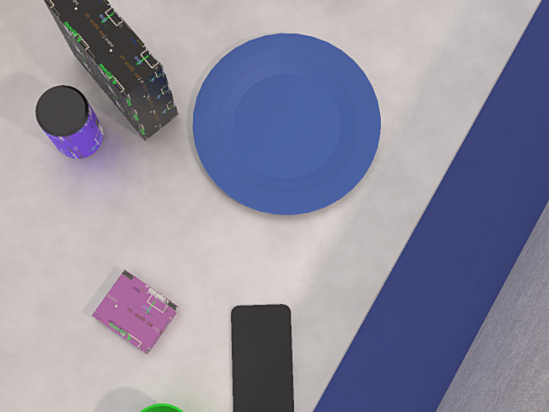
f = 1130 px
Q: Estimate the distance between the camera and the box at (117,62). (in centimeters) Just the number.
A: 131
Q: Compute the depth of the plate at (286,124) in camera coordinates. (in centimeters) Just the number.
A: 150
Q: Compute the depth of the can at (69,121) in camera coordinates. (in centimeters) Just the number.
A: 138
